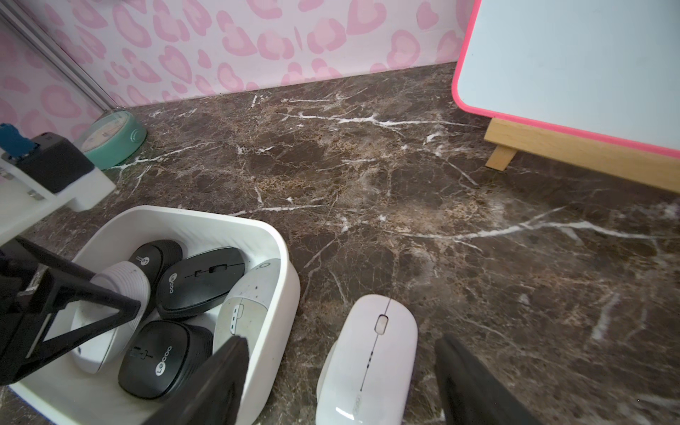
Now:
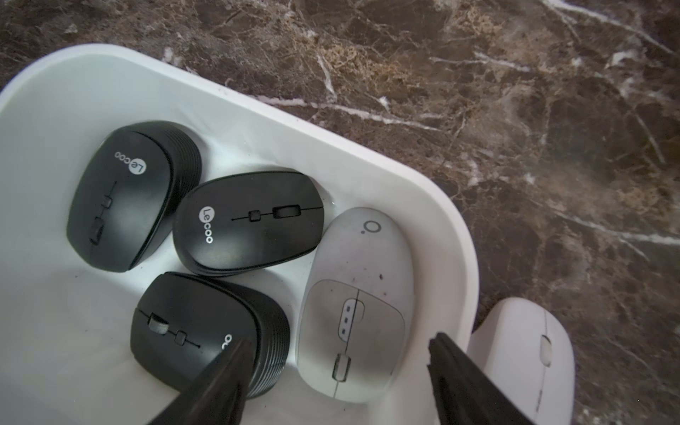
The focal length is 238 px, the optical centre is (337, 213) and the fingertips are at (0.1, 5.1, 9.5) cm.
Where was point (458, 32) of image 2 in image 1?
[332, 153]
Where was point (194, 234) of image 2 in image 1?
[165, 290]
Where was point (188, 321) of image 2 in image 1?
[149, 343]
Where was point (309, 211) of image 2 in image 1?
[232, 266]
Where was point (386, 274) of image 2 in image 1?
[260, 286]
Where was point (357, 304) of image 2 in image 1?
[240, 306]
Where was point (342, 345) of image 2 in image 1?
[231, 336]
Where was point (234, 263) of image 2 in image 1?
[183, 303]
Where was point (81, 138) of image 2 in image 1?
[122, 253]
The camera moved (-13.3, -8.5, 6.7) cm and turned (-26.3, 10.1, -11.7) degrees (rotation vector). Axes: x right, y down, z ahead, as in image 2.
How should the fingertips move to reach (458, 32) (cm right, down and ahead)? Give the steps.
Same point in image 1: (332, 153)
Lens distortion: small
Without the rotation = (332, 153) rotated by (26.3, -10.1, 11.7) degrees = (311, 3)
Disparity in x = 311 - 458 = -147 px
Pixels from centre = 311 - 337 = -26 px
Depth = (focal length * move right - pixels from centre * move ahead) / disparity = (238 * (-13.3) - (-26) * 6.7) / (-147) = (-3165.4 - (-174.2)) / (-147) = -2991.2 / (-147) = 20.3 cm
Right of the camera: about 10.3 cm
Down from the camera: about -14.4 cm
Offset = (right, down, depth) - fingertips = (10.3, -14.4, 20.3) - (0.1, 5.1, 9.5) = (10.2, -19.5, 10.8) cm
Would closing now pinch that exact spot? no
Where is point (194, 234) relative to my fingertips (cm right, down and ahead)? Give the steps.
Same point in image 1: (165, 290)
Lens distortion: small
Without the rotation = (165, 290) rotated by (26.3, -10.1, 11.7) degrees = (90, 135)
Disparity in x = 90 - 194 = -104 px
Pixels from centre = 90 - 337 = -247 px
Depth = (focal length * move right - pixels from centre * move ahead) / disparity = (238 * (-13.3) - (-247) * 6.7) / (-104) = (-3165.4 - (-1654.9)) / (-104) = -1510.5 / (-104) = 14.5 cm
Right of the camera = (x - centre x) * depth / focal length = (194 - 337) * 14.5 / 238 = -8.7 cm
Down from the camera = (y - centre y) * depth / focal length = (234 - 213) * 14.5 / 238 = 1.3 cm
Offset = (right, down, depth) - fingertips = (-8.7, 1.3, 14.5) - (0.1, 5.1, 9.5) = (-8.8, -3.8, 5.0) cm
Would closing now pinch that exact spot? no
